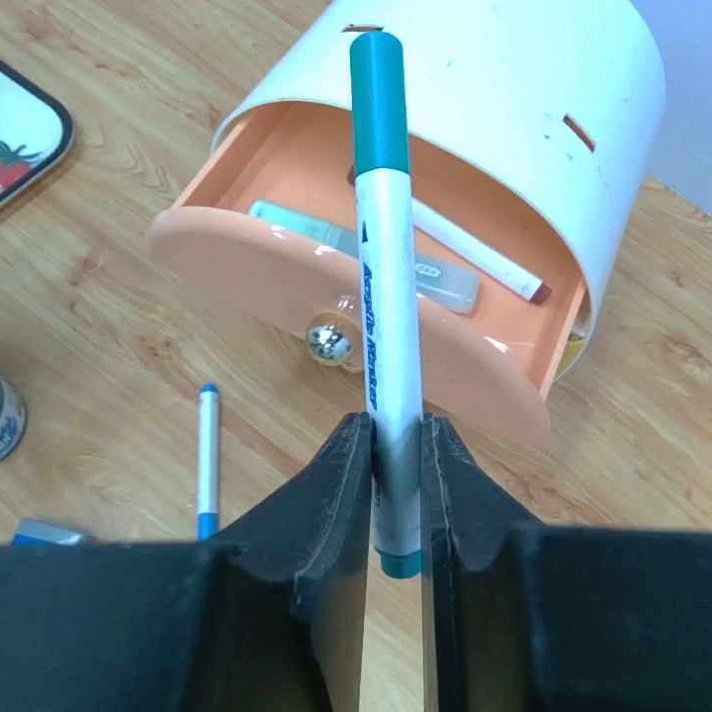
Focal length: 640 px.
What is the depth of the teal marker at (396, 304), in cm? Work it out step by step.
Physical span ≈ 1.2 cm
Edge pixels: (361, 306), (417, 304)
Span in the image = √((417 − 361)² + (306 − 304)²) = 56 px
Depth = focal length × physical span / span in the image = 640 × 1.2 / 56 = 13.7 cm
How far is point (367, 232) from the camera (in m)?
0.14
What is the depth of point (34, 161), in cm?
51.5
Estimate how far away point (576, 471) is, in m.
0.49
